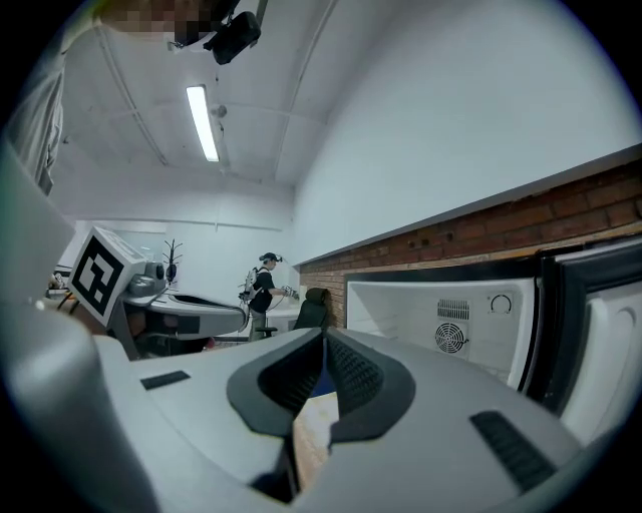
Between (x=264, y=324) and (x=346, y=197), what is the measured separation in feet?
5.457

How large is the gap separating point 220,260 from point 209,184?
1515 millimetres

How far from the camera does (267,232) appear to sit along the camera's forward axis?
2.786m

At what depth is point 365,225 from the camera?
0.825 meters

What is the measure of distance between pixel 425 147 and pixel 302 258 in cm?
181.9

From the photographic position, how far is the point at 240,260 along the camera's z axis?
100.00 inches

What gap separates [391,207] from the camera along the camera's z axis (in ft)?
2.111

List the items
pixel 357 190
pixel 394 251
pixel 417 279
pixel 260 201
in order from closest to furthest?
pixel 417 279, pixel 394 251, pixel 357 190, pixel 260 201

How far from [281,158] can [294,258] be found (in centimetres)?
170.9

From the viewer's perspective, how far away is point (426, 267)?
58.9 centimetres

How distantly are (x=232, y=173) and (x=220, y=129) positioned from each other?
1077 millimetres

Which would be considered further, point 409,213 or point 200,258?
point 200,258

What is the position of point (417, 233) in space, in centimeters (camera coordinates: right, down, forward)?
(43.7, -10.3, 64.3)

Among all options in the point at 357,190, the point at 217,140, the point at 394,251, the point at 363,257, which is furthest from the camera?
the point at 217,140

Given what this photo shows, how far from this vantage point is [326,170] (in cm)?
142.9

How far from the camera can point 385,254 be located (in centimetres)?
83.9

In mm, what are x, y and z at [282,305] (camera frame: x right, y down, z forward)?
(-630, 739, 2167)

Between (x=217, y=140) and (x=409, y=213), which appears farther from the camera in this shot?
(x=217, y=140)

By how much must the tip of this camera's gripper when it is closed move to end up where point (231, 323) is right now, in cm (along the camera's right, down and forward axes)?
(-9.2, 1.9, 3.3)

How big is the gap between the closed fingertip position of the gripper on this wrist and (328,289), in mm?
1475

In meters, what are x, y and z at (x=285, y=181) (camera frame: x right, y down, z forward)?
(-0.804, -1.526, 2.886)

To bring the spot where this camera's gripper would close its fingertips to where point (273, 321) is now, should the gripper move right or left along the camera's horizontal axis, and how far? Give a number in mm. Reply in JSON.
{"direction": "left", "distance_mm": 616}

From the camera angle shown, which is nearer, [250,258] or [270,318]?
[270,318]

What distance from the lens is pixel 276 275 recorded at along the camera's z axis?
2744 millimetres

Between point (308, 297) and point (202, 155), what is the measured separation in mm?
3143

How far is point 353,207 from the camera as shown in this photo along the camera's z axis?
95.2 centimetres

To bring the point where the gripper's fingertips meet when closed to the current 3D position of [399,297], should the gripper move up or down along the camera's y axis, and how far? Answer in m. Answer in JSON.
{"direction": "down", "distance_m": 0.081}
